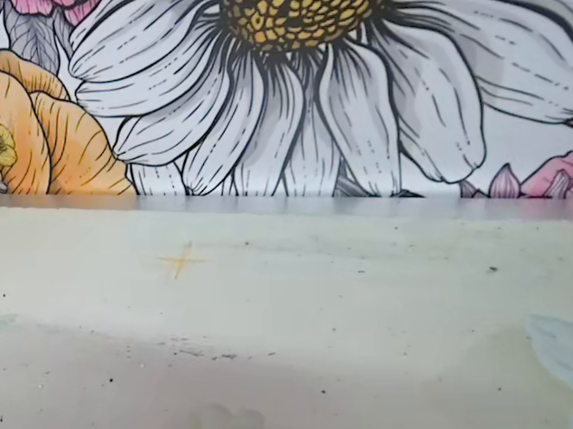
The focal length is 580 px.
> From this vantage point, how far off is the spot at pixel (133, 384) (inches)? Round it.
Roughly 13 inches from the viewpoint.
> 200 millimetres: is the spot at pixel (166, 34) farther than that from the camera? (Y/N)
Y
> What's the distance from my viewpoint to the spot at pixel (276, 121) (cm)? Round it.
It's about 45 centimetres away.
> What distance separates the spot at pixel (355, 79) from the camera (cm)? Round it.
43 centimetres or so.
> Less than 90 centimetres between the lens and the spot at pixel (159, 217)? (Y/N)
Y
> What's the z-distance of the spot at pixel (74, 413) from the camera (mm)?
The depth is 313 millimetres.
